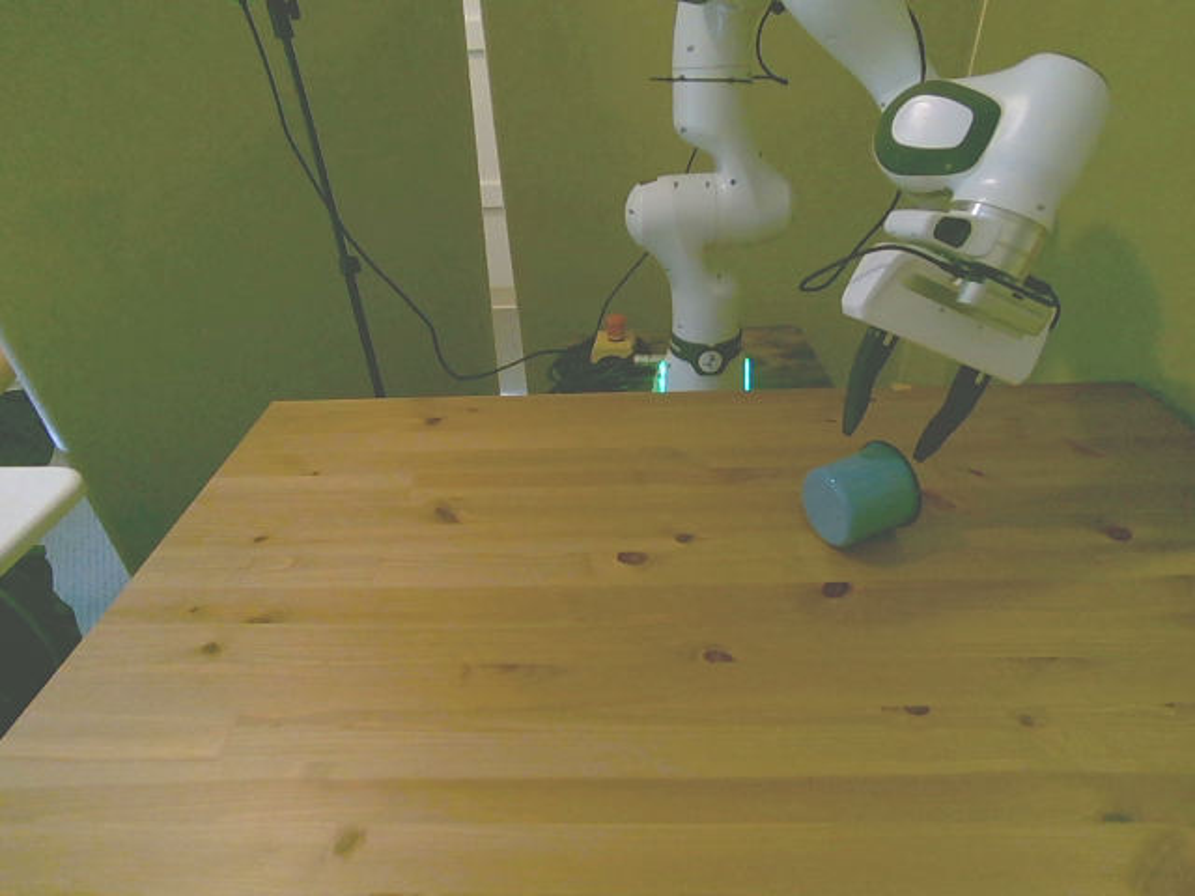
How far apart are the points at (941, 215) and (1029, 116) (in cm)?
10.1
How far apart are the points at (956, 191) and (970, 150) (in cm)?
3.7
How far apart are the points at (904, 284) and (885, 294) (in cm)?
1.8
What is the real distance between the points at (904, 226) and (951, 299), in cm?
8.0
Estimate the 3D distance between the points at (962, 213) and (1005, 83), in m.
0.111
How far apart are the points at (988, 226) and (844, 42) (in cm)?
29.4
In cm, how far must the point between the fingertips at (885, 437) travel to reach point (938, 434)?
4.8
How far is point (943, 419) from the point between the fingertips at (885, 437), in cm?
5.5
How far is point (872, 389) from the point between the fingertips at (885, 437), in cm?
5.9
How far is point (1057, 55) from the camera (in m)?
0.597
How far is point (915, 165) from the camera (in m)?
0.655
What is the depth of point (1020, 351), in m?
0.677
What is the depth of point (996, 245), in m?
0.616
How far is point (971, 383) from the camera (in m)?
0.688
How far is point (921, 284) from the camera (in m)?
0.643
